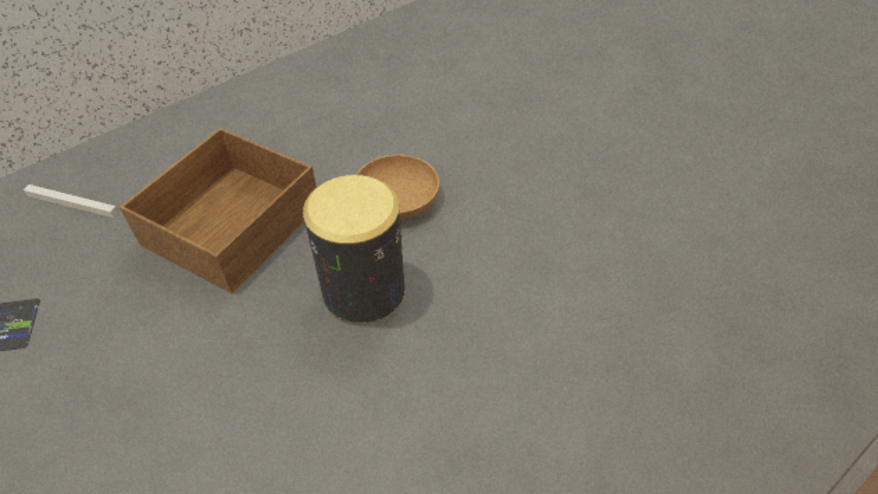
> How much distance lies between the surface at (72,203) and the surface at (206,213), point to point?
5.3 inches
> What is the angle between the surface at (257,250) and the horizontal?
90°
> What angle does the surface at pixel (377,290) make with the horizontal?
90°
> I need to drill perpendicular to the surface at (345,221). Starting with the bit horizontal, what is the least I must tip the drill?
90°
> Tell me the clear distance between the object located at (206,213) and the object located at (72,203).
2.0 inches
